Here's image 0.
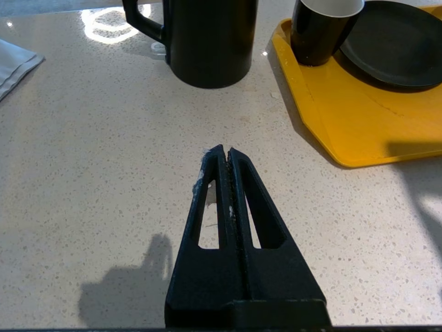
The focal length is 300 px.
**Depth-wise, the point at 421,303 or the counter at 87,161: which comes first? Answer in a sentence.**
It's the point at 421,303.

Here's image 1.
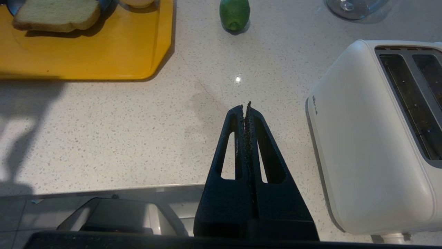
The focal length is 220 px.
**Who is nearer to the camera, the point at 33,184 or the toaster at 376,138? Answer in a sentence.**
The toaster at 376,138 is the nearer one.

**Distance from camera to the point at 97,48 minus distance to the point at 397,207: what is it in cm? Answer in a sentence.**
The point at 97,48 sits 21.8 cm further back.

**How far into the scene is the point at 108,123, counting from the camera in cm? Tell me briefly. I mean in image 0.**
Around 41.7 cm.

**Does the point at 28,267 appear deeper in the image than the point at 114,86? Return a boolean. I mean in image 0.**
false

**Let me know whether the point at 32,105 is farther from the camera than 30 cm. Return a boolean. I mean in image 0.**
true

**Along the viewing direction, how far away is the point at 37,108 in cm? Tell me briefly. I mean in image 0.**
42.0 cm.

